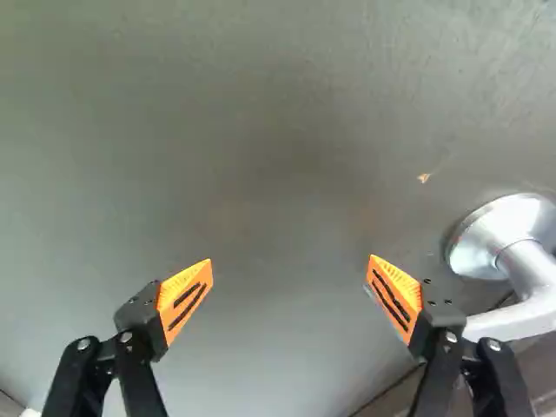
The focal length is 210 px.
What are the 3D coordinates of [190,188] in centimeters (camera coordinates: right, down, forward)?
(-7.5, -2.4, 16.5)

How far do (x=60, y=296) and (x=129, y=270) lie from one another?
131 millimetres

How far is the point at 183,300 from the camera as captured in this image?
0.142 meters

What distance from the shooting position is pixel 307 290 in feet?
0.715

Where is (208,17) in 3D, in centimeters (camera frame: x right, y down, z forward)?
(-4.2, -10.9, 11.1)

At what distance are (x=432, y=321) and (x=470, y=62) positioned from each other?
0.475 ft

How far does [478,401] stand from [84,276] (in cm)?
34.5

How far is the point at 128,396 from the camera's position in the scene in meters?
0.080

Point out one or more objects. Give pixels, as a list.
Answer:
- silver handle (526,261)

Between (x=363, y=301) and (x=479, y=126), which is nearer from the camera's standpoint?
(x=479, y=126)

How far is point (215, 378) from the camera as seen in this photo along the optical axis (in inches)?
13.36

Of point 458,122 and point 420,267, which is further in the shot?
point 420,267

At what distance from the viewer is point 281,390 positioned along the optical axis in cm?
35.3

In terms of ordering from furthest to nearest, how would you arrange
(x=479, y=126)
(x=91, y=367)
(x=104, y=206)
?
(x=104, y=206)
(x=479, y=126)
(x=91, y=367)

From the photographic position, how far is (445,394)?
0.264ft

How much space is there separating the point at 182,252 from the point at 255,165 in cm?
11.6

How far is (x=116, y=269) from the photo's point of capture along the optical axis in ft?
0.718

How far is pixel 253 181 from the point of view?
15.8 cm
